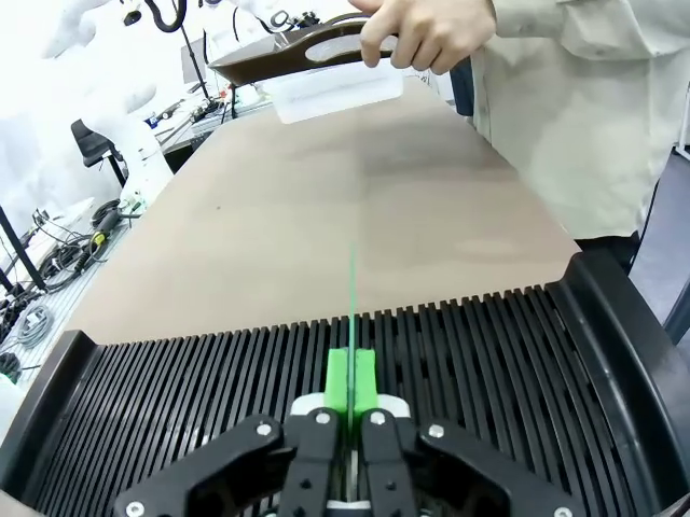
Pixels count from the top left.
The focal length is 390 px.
How far away from the viewer does the rack at (195, 397) sit? A rough figure will do. Reply in plain English.
I'd say 10 in.
The spot at (573, 413) is how far from the camera? A rough figure will do. Reply in plain English.
About 7 in from the camera.
Need to know the nearer one: the spot at (671, 190) or the spot at (314, 323). Reply in plain English.
It looks like the spot at (314, 323) is nearer.
the depth at the spot at (99, 458)? A rough figure will do. Reply in plain English.
Close to 9 in.
distance camera the spot at (27, 329)
A rough figure will do. Reply in plain English.
27 in or so.
Need depth of the spot at (461, 127) from the camera. A rough figure will do. Reply in plain English.
Close to 23 in.
From the camera, how far is the spot at (421, 45)? A rough figure will do. Reply in plain English.
Its depth is about 11 in.
